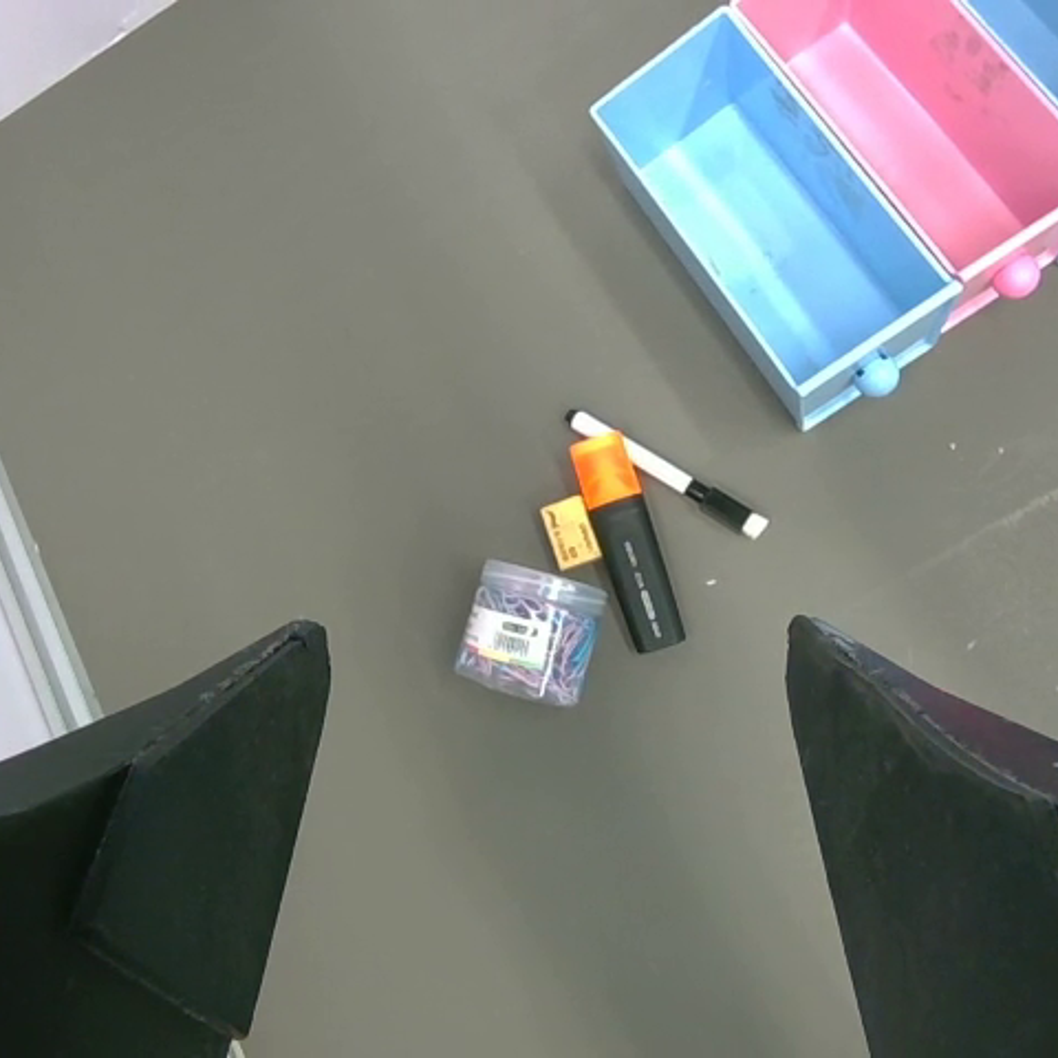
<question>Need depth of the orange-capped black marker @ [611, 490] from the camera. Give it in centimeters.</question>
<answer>41</answer>
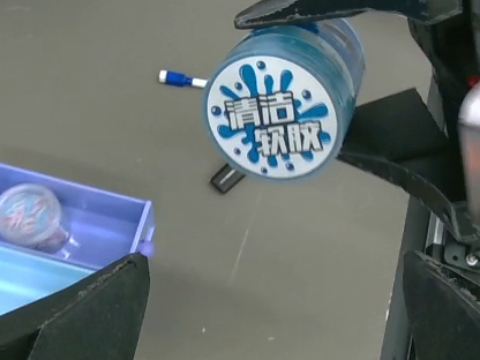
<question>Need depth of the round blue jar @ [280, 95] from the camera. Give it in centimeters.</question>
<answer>19</answer>
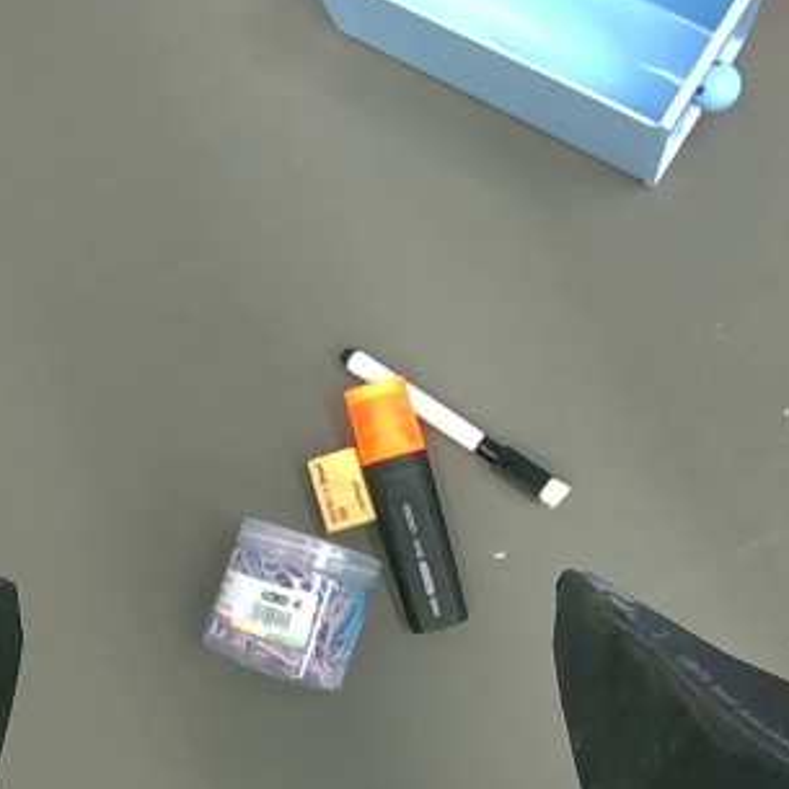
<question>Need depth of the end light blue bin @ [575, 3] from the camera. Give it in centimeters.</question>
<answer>44</answer>
